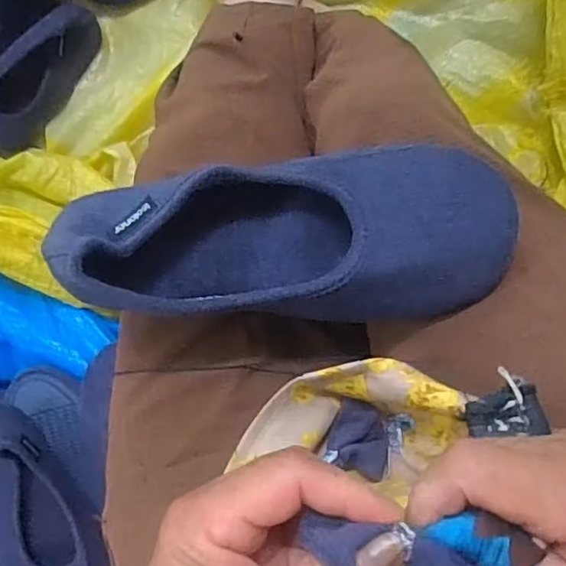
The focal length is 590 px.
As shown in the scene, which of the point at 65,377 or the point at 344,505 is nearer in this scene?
the point at 344,505

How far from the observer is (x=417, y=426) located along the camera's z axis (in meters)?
0.327

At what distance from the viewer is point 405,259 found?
296 millimetres

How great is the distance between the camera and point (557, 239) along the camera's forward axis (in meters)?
0.323

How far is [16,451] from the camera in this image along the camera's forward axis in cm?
53.9

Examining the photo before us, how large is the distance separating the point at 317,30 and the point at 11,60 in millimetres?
406

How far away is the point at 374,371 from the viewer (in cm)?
29.9

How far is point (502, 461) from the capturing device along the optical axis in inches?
7.84

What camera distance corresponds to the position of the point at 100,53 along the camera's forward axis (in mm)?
792

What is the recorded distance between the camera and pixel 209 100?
0.418 metres

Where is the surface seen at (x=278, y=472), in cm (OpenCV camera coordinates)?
(-0.2, 6.9, 21.4)

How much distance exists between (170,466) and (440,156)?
22.9cm

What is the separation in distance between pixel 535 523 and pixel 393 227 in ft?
0.500

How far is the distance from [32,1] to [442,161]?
687 millimetres

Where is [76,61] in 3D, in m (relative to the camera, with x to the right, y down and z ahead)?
(-0.271, -0.291, 0.770)

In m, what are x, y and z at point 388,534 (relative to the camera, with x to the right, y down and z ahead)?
(0.039, 0.093, 0.217)

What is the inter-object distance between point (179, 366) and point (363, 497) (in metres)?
0.159

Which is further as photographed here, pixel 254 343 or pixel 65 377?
pixel 65 377

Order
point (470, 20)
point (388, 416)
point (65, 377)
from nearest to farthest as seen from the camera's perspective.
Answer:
point (388, 416) → point (65, 377) → point (470, 20)

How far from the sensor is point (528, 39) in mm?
705

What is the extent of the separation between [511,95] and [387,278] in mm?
515

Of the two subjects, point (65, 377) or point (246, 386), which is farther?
point (65, 377)

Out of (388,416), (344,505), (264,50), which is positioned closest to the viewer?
(344,505)
